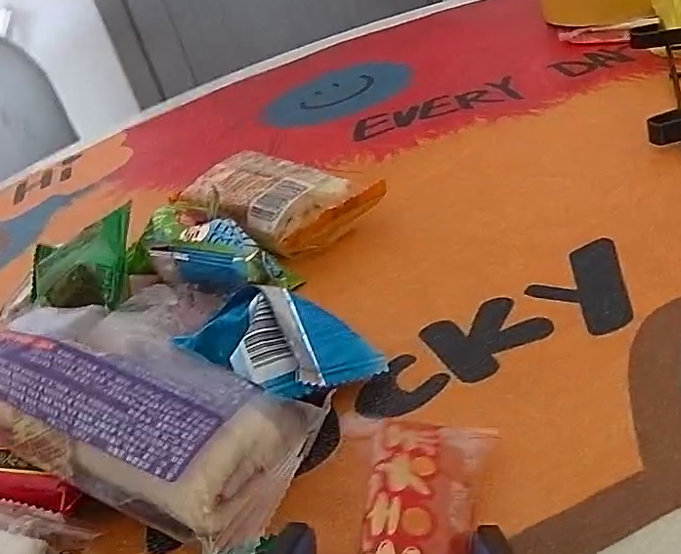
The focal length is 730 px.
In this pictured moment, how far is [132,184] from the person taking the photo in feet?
1.392

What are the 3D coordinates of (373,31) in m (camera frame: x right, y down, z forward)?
(0.023, -0.190, 0.542)

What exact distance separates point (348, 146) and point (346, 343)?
0.177 metres

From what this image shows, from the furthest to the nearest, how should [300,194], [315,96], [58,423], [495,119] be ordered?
[315,96] → [495,119] → [300,194] → [58,423]

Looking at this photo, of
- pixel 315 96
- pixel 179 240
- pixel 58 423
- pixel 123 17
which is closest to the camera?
pixel 58 423

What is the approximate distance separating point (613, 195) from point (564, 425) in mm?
118

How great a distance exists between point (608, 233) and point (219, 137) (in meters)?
0.266

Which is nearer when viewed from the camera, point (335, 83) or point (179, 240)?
point (179, 240)

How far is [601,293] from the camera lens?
0.225 m

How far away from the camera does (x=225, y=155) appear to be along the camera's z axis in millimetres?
414

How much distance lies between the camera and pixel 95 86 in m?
1.845

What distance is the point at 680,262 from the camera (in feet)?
0.743

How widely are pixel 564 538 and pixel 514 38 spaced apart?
14.24 inches

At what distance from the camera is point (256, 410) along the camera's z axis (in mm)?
189

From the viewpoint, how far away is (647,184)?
268mm

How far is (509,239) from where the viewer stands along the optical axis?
263 mm

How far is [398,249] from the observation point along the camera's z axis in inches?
11.02

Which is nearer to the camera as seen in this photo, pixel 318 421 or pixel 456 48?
pixel 318 421

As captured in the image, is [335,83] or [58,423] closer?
[58,423]

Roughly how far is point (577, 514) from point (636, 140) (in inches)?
7.60

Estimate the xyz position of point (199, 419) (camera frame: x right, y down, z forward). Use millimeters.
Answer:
(-36, 36, 183)

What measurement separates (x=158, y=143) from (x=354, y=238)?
23.1cm

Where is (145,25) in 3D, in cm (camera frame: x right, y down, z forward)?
(-51.3, -66.5, 179.4)
